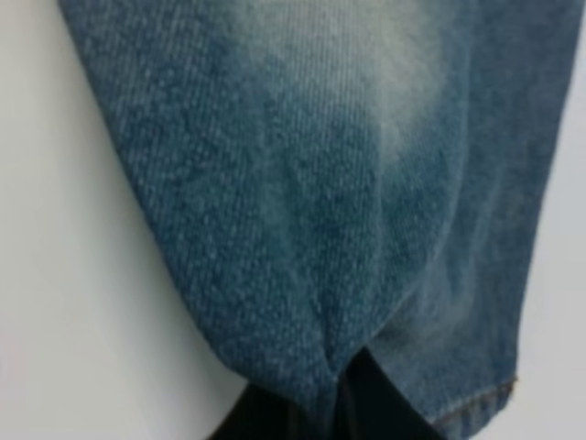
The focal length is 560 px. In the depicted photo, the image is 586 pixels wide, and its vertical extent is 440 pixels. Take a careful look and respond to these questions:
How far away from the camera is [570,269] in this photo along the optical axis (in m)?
0.25

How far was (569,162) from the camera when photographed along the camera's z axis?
0.24 m

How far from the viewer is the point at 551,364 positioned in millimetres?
252

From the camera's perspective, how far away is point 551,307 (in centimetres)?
24.9

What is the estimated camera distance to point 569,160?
23.9 cm

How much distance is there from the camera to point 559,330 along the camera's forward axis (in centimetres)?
25.1

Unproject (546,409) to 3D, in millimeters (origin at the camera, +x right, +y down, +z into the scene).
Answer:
(113, 85, 254)

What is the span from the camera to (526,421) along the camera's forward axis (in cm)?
25.2

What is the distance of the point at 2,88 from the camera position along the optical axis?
0.16 metres

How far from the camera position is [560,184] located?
240mm

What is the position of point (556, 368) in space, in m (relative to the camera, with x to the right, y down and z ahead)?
(0.117, 0.066, 0.253)
